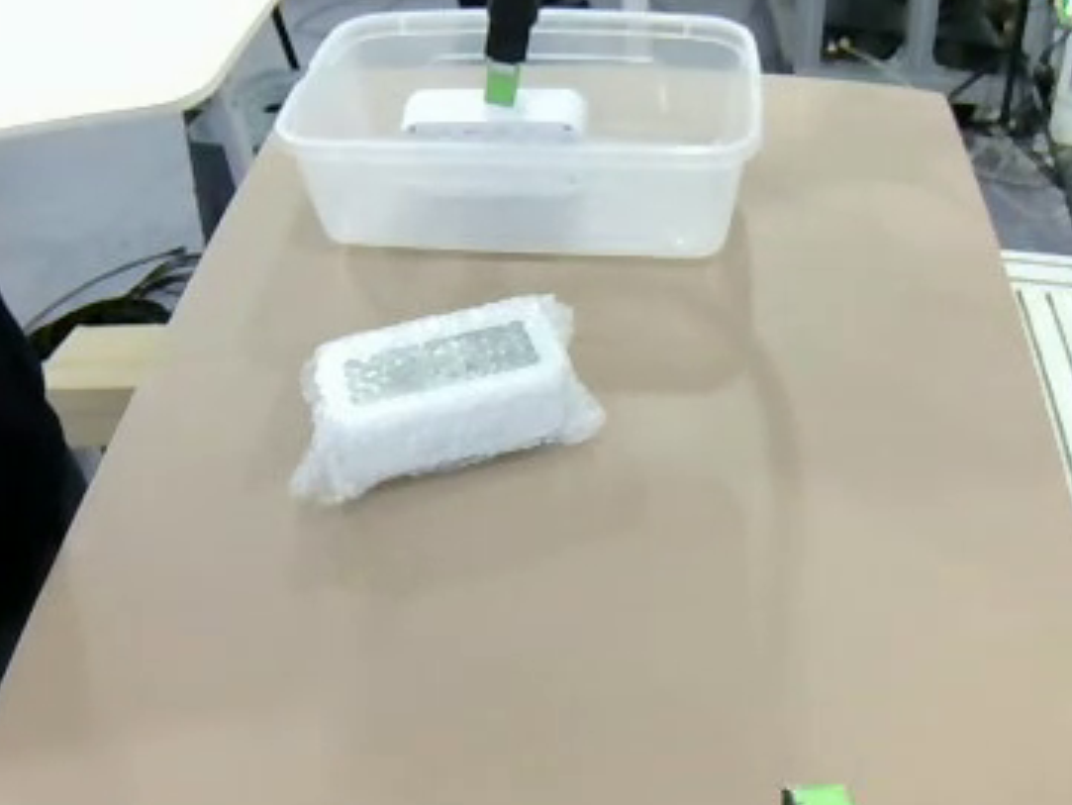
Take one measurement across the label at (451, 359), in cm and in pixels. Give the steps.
Actual size ≈ 10.8 cm
Endpoints: (345, 385), (530, 340)
Size in pixels = √((530 - 345)² + (385 - 340)²) = 190 px
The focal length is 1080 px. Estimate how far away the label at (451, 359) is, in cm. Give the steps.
Distance = focal length · actual size / size in pixels = 1080 · 10.8 / 190 = 61.4 cm
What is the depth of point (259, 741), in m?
0.524
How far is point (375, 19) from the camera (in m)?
0.794
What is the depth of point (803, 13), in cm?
225.2
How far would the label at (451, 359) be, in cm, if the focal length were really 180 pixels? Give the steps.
Distance = focal length · actual size / size in pixels = 180 · 10.8 / 190 = 10.2 cm
